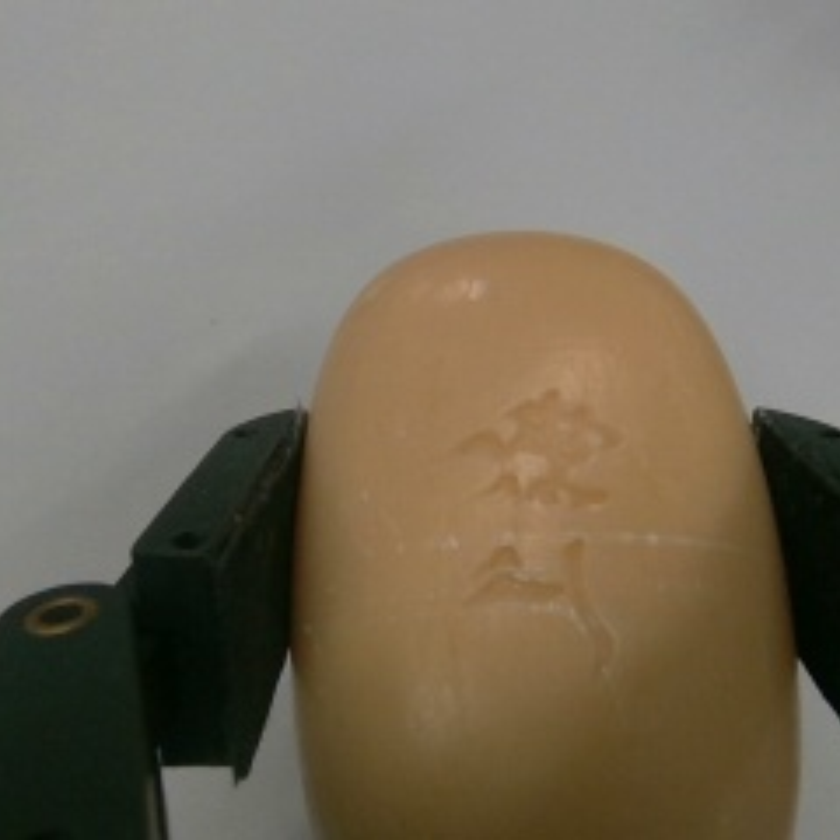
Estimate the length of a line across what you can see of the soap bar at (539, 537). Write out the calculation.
Real size ≈ 5.3 cm
Endpoints: (299, 537), (775, 537)
Size in the image = 775 − 299 = 476 px
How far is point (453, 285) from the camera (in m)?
0.091
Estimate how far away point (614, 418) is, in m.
0.082
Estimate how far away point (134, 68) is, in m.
0.211
